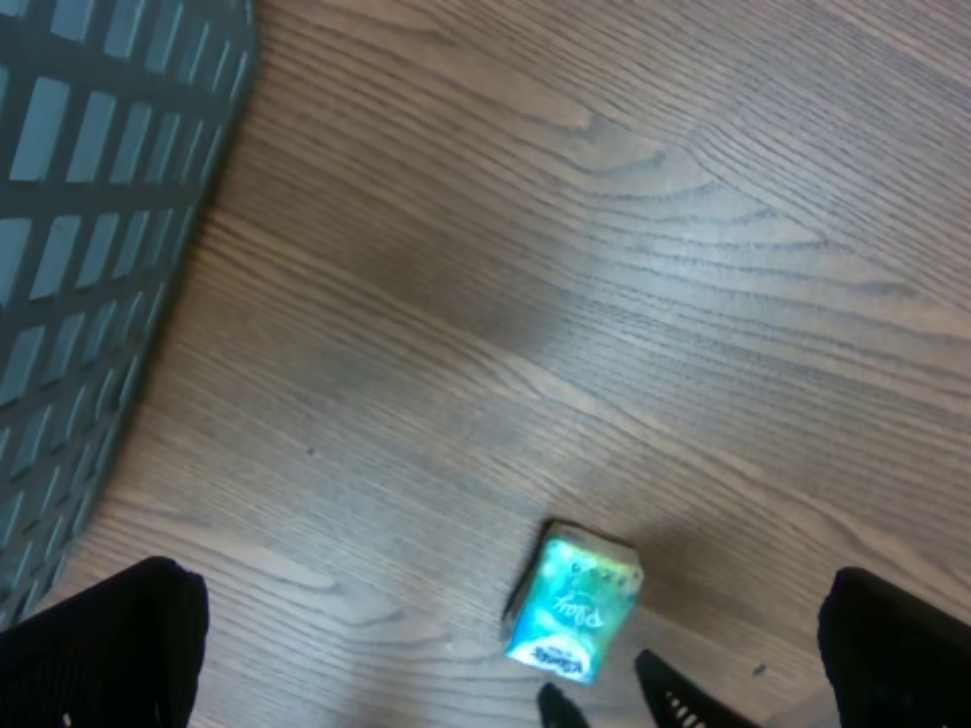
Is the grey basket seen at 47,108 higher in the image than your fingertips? yes
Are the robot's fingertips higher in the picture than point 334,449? no
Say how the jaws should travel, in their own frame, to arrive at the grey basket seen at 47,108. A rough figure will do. 4 in to the left, 2 in up, 4 in forward
